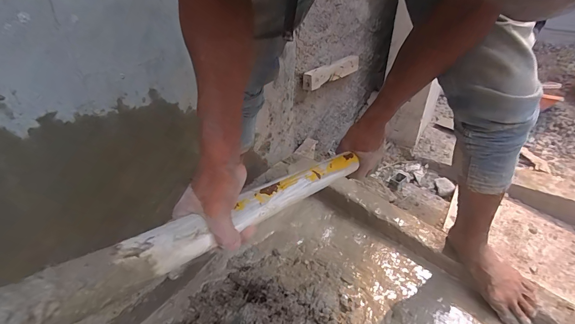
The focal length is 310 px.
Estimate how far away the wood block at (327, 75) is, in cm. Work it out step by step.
Edges: (302, 83), (358, 62)
Actual span ~ 21.9 cm
Span in pixels = sqrt((358 - 302)**2 + (83 - 62)**2) = 60 px
Depth = focal length * actual span / span in pixels = 310 * 21.9 / 60 = 113.2 cm
